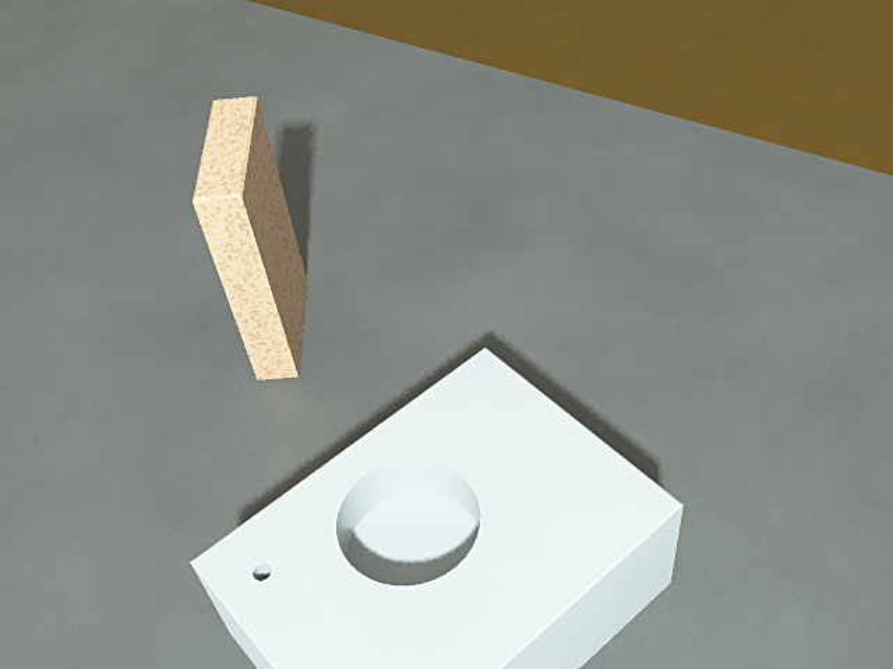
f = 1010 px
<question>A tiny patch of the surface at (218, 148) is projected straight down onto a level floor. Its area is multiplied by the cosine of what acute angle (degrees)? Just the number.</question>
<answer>0</answer>
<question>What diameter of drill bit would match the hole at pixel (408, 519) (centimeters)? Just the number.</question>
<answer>3.4</answer>
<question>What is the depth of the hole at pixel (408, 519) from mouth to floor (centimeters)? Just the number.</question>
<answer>1.5</answer>
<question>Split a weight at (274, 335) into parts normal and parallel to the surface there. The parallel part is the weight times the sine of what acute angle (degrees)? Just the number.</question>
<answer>90</answer>
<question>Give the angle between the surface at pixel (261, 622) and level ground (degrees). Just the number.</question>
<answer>0</answer>
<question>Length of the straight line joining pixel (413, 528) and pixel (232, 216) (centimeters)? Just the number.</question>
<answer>9.4</answer>
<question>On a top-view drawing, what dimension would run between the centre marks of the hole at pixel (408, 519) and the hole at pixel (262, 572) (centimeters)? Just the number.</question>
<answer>3.5</answer>
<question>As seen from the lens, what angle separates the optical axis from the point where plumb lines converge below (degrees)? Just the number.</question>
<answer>42</answer>
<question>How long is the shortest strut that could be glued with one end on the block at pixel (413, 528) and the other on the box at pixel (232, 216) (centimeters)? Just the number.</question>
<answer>5.8</answer>
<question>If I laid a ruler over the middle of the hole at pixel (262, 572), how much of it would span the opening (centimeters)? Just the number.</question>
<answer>0.4</answer>
